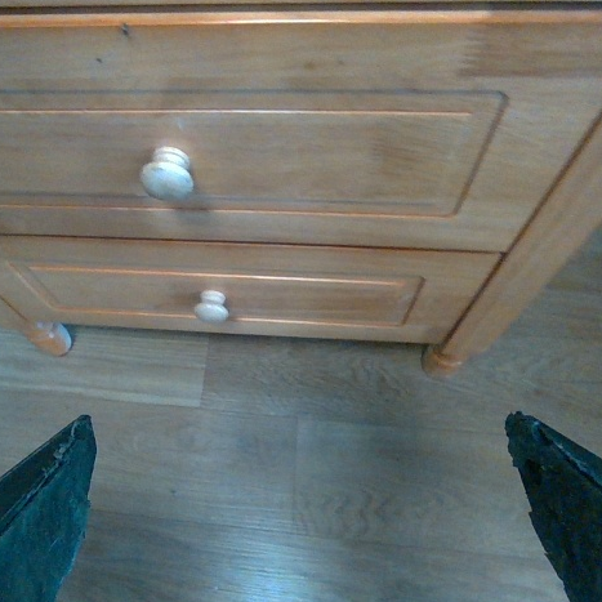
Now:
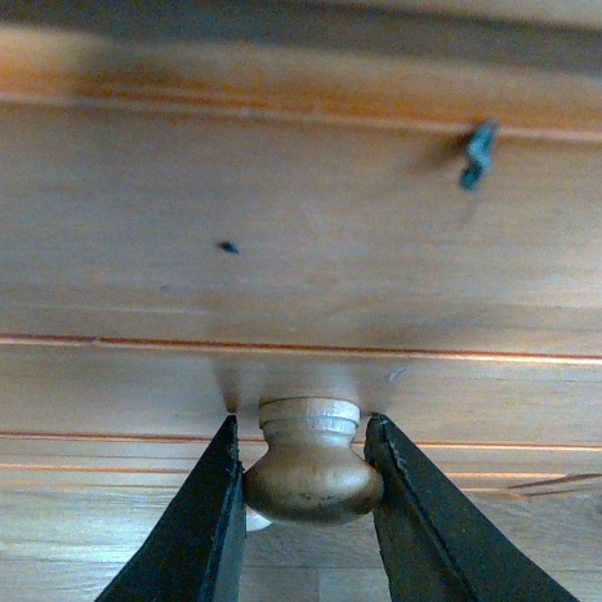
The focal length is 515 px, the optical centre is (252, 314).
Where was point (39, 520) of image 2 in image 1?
[105, 372]
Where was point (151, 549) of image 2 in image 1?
on the gripper
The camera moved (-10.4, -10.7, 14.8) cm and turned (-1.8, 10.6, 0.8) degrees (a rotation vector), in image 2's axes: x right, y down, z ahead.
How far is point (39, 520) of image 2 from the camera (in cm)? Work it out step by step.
Same point in image 1: (105, 372)
Lens distortion: small
With the camera's turn undone = (105, 372) rotated by (1.8, -10.6, -0.8) degrees = (-4, 362)
Shift in y = 362 - 520 = -158 px
Pixels from centre = 362 - 314 = 48 px
Depth = (focal length * move down - pixels from centre * move ahead) / shift = (515 * (-10.7) - 48 * 14.8) / (-158) = (-5510.5 - 710.4) / (-158) = -6220.9 / (-158) = 39.4 cm
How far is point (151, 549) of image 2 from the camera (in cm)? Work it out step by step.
Same point in image 1: it moves with the camera, so can't triangulate
Depth by eye ≈ 6.5 cm
